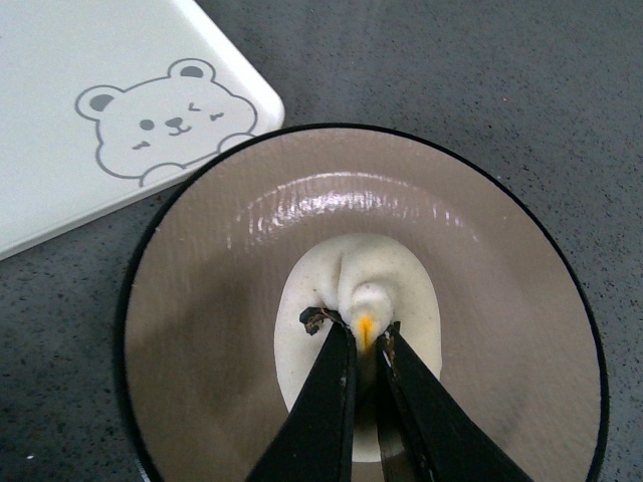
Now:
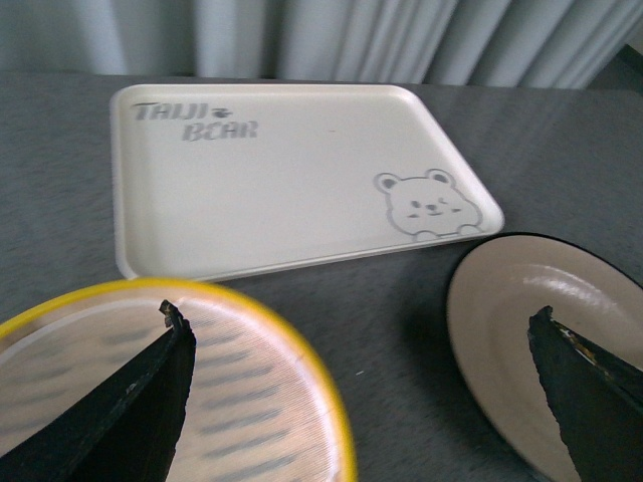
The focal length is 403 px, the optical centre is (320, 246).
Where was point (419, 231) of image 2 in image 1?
[151, 168]
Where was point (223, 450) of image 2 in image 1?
out of view
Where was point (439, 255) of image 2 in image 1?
hidden
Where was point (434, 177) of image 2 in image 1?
[180, 72]
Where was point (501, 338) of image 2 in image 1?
[269, 321]
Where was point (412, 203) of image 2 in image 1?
[140, 125]
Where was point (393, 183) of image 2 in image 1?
[108, 100]
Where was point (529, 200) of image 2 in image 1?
[334, 70]
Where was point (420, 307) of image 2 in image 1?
hidden
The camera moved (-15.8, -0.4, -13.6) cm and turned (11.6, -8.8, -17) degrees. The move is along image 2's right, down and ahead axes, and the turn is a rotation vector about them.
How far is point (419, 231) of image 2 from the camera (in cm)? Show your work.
Same point in image 1: (151, 168)
Lens distortion: small
Corrected for the turn = (151, 168) rotated by (-11.6, 8.8, 17) degrees = (239, 217)
Shift in x = 239 - 419 = -180 px
Pixels from centre = 239 - 320 = -81 px
Depth = (focal length * move right - pixels from centre * move ahead) / shift = (403 * (-15.8) - (-81) * (-13.6)) / (-180) = (-6367.4 - 1101.6) / (-180) = -7469 / (-180) = 41.5 cm
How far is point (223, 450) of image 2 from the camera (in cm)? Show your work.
Same point in image 1: out of view, so can't triangulate
Estimated depth ≈ 22.6 cm
